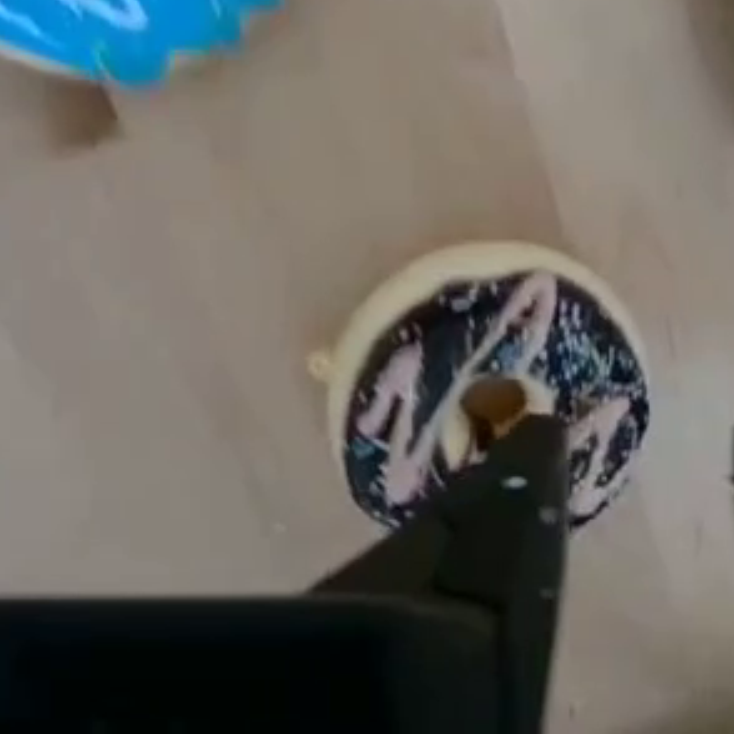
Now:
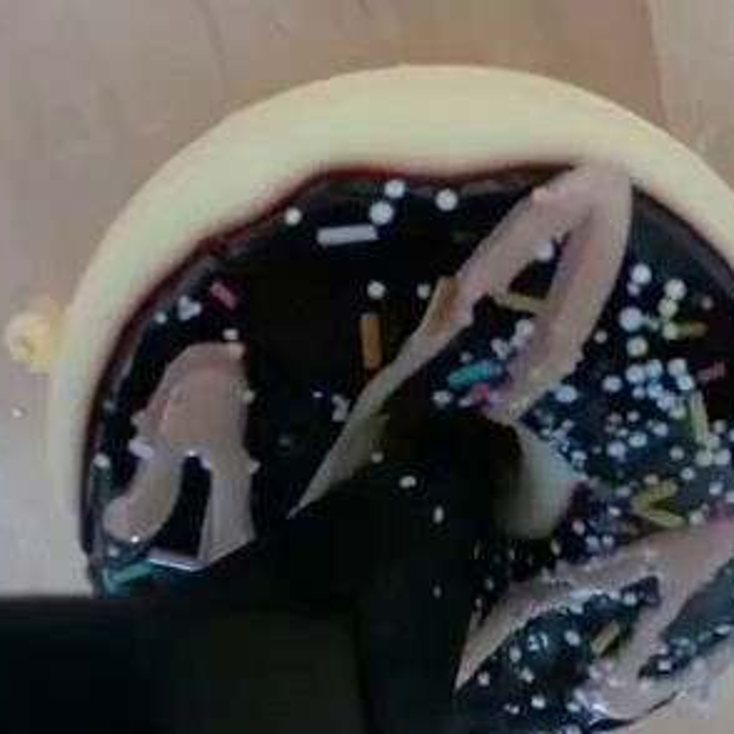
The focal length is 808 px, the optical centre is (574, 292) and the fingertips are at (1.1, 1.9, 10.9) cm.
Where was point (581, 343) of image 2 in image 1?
[545, 334]
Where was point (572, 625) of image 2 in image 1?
[569, 465]
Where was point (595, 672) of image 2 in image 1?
[577, 488]
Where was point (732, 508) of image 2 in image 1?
[617, 392]
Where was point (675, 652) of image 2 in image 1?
[608, 470]
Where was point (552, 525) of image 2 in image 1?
[552, 413]
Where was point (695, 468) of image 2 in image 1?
[598, 376]
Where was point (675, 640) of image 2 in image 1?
[607, 463]
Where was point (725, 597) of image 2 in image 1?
[623, 437]
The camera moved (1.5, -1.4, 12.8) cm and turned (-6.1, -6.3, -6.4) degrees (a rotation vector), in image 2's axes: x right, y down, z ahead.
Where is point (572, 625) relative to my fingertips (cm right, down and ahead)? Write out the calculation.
Same point in image 1: (569, 465)
Lens distortion: small
Corrected for the turn = (569, 465) rotated by (6.1, 6.3, 6.4) degrees = (643, 381)
Parallax in y = 381 − 625 = -244 px
Pixels from centre = 381 − 292 = 89 px
Depth = (focal length × move down − pixels from centre × move ahead) / parallax = (808 × (-1.4) − 89 × 12.8) / (-244) = (-1131.2 − 1139.2) / (-244) = -2270.4 / (-244) = 9.3 cm
Right of the camera = (x − centre x) × depth / focal length = (572 − 574) × 9.3 / 808 = 0.0 cm
Down from the camera = (y − centre y) × depth / focal length = (625 − 292) × 9.3 / 808 = 3.8 cm
Offset = (right, down, depth) − fingertips = (0.0, 3.8, 9.3) − (1.1, 1.9, 10.9) = (-1.1, 1.9, -1.6) cm
Between the fingers? maybe
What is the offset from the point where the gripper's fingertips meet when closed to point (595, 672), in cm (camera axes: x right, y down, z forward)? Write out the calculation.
Same point in image 1: (577, 488)
Lens distortion: small
Corrected for the turn = (577, 488) rotated by (6.1, 6.3, 6.4) degrees = (648, 404)
Parallax in y = 404 − 672 = -268 px
Pixels from centre = 404 − 292 = 112 px
Depth = (focal length × move down − pixels from centre × move ahead) / parallax = (808 × (-1.4) − 112 × 12.8) / (-268) = (-1131.2 − 1433.6) / (-268) = -2564.8 / (-268) = 9.6 cm
Right of the camera = (x − centre x) × depth / focal length = (595 − 574) × 9.6 / 808 = 0.2 cm
Down from the camera = (y − centre y) × depth / focal length = (672 − 292) × 9.6 / 808 = 4.5 cm
Offset = (right, down, depth) − fingertips = (0.2, 4.5, 9.6) − (1.1, 1.9, 10.9) = (-0.9, 2.6, -1.3) cm
Between the fingers? no
